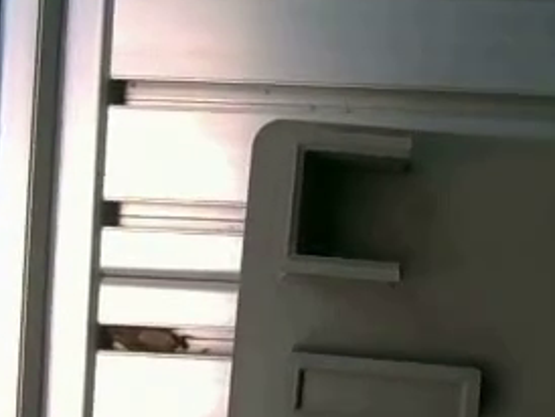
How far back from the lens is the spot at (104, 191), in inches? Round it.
Roughly 10 inches.
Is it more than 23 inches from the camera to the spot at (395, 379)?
no
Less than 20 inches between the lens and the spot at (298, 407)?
yes
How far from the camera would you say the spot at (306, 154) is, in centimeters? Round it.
Around 22 centimeters.
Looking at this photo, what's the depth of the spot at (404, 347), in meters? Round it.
About 0.24 meters from the camera.
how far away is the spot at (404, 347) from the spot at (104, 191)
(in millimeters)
That's roughly 108 millimeters.
